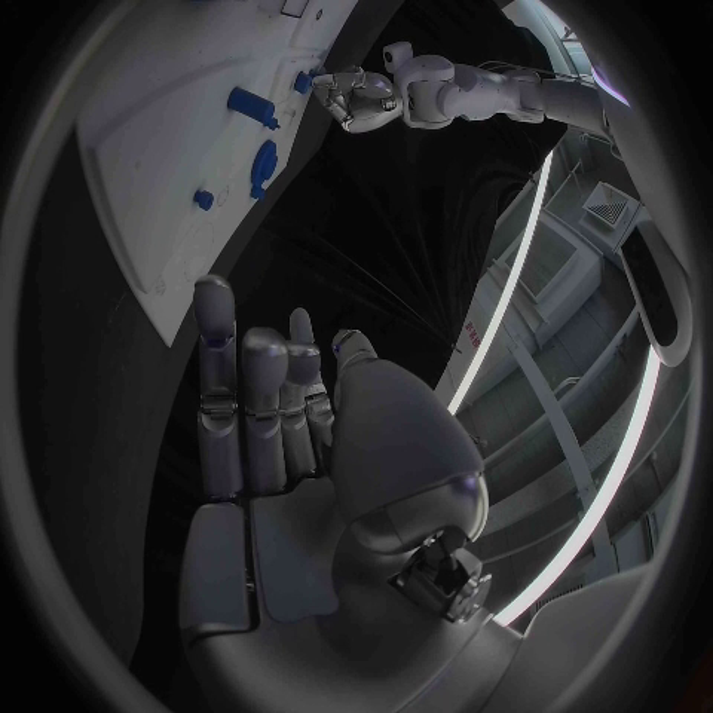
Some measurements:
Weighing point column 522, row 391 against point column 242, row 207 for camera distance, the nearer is point column 242, row 207.
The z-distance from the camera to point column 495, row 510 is 1.30 m.
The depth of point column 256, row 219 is 0.36 m.
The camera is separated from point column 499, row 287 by 2.02 m.
